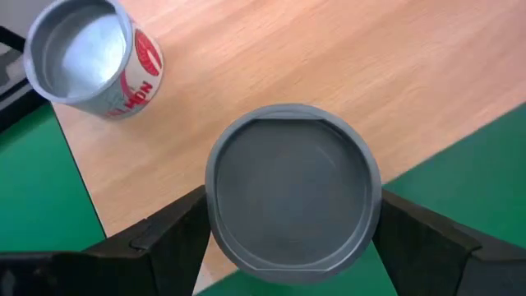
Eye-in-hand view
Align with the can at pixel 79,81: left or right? left
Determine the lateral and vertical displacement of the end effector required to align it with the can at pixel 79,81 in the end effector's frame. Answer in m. left 0.113 m, up 0.041 m
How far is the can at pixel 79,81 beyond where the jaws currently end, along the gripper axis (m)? 0.053 m
